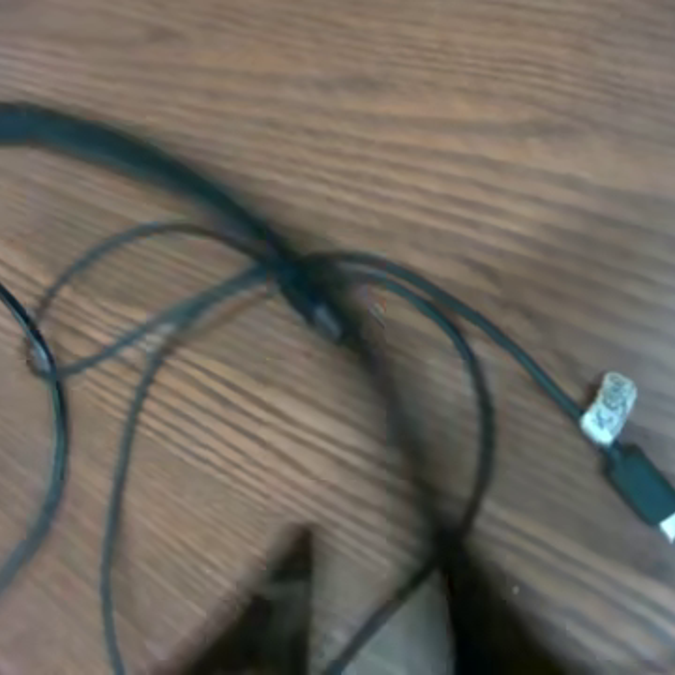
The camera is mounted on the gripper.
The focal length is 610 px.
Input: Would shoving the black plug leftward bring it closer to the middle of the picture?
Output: Yes.
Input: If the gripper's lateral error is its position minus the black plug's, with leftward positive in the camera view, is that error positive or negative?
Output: Positive.
